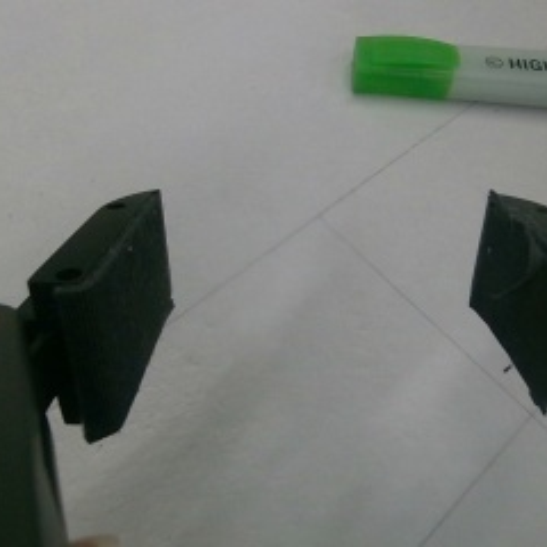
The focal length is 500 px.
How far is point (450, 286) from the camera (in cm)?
16.6
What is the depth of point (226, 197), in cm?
17.8
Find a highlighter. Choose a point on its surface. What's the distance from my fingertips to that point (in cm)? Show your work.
Where the fingertips would meet: pixel (311, 252), depth ≈ 10.8 cm
Highlighter: pixel (404, 64), depth ≈ 19.5 cm
Ahead = object depth - fingertip depth = 19.5 - 10.8 = 8.7 cm
Right of the fingertips ≈ 4.1 cm
Down from the fingertips ≈ -7.8 cm
Straight-line distance = √(ahead² + right² + down²) = √(8.7² + 4.1² + (-7.8)²) = 12.4 cm
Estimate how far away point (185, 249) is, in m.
0.167
